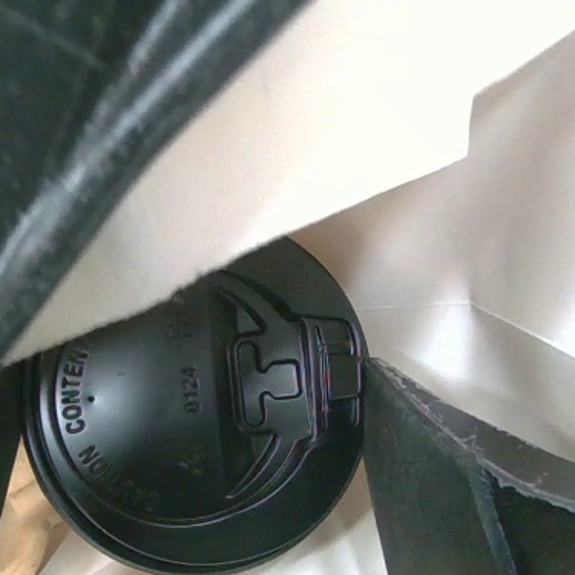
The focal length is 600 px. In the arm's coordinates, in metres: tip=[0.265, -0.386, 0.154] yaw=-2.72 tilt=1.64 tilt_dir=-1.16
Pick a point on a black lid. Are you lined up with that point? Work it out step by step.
Black lid: pixel (193, 430)
Where the gripper would land if it went straight down: (190, 381)
Offset right in the image ≈ 0.001 m
Offset up in the image ≈ -0.013 m
Image right, in the arm's axes = (cos(yaw), sin(yaw)) = (cos(-2.72), sin(-2.72)) = (-0.912, -0.409)
Image up, in the arm's axes = (-sin(yaw), cos(yaw)) = (0.409, -0.912)
Move = offset right × image right + offset up × image up = 0.001 × (-0.912, -0.409) + (-0.013) × (0.409, -0.912) = (-0.006, 0.011) m
Goal = tip + move = (0.265, -0.386) + (-0.006, 0.011) = (0.259, -0.375) m
Distance to move = √((-0.006)² + 0.011²) = 0.013 m
Lined up (within 0.02 m)? 0.013 < 0.02, so yes
